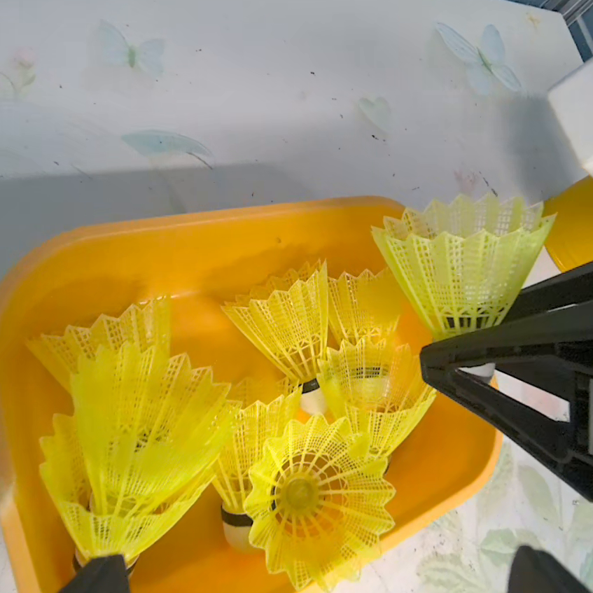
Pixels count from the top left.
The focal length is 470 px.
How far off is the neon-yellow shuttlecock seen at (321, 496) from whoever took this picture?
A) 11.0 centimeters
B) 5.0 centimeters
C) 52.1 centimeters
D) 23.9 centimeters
D)
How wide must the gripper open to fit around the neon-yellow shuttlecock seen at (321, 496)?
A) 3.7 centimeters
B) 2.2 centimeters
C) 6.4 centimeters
C)
